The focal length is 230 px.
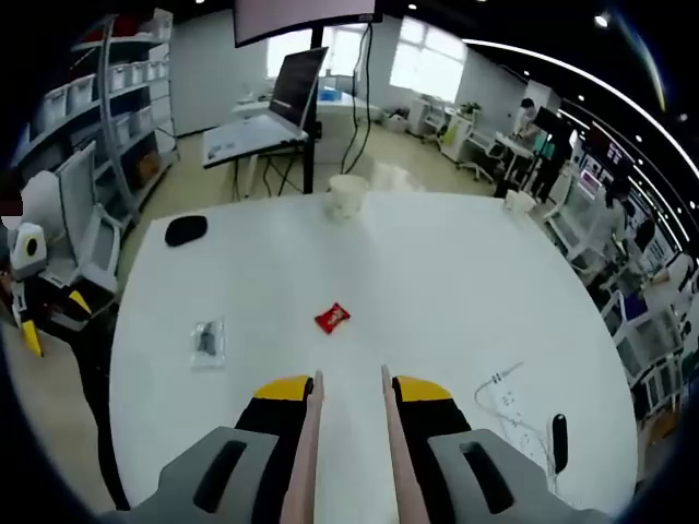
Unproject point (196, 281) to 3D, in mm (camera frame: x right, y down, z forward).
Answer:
(-259, 19, 319)

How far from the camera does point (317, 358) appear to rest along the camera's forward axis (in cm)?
27.7

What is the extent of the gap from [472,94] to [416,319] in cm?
590.9

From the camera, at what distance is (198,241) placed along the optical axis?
0.375 m

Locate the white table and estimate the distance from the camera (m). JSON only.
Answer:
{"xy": [437, 284], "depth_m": 0.389}

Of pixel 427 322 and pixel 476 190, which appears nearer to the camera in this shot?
pixel 427 322

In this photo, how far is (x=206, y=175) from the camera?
6.477 ft

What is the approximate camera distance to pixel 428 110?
11.072 feet

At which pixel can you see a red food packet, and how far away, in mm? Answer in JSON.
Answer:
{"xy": [332, 318], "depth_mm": 306}

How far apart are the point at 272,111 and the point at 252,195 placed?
4.240 ft

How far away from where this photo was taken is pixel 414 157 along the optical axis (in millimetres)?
3025

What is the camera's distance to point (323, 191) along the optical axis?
196.6cm

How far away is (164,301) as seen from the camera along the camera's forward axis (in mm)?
281

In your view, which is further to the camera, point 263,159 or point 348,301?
point 263,159

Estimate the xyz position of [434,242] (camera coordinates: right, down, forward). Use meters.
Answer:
(0.170, -0.057, 0.464)

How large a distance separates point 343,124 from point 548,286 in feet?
7.631

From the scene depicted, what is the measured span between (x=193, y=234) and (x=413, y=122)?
458.0 centimetres

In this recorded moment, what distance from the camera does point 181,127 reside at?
9.136 ft

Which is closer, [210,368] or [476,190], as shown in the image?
[210,368]
